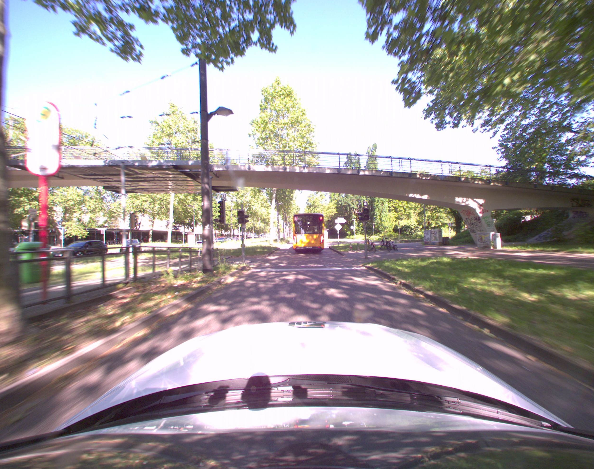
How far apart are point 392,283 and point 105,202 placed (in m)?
53.0

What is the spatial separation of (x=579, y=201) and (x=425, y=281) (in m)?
20.7

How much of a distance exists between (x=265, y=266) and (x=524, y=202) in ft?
62.1

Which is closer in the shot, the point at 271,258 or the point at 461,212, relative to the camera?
the point at 271,258

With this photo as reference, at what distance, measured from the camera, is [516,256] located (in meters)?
10.0

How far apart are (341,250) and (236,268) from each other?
1141cm

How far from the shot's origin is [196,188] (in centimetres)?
1722

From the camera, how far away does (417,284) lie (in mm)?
6070

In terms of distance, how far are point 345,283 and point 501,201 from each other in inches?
639

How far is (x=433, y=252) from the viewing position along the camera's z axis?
13.8 m

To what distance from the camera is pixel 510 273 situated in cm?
627

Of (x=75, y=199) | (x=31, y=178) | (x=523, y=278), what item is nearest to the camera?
(x=523, y=278)

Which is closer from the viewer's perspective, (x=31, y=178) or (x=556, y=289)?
(x=556, y=289)

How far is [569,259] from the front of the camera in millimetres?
8271

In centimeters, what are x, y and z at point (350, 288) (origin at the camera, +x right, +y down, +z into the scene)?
(153, 152, 652)

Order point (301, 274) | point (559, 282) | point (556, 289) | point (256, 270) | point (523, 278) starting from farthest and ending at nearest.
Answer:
point (256, 270), point (301, 274), point (523, 278), point (559, 282), point (556, 289)

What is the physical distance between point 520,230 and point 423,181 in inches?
488

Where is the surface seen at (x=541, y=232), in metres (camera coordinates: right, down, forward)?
(20.06, -0.12, 18.30)

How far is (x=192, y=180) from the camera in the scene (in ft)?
47.7

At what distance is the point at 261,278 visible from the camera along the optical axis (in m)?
8.37

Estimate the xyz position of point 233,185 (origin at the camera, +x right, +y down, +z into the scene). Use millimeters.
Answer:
(-4379, -3352, 16203)

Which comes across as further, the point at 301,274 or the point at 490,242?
the point at 490,242

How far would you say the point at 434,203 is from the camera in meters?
16.9
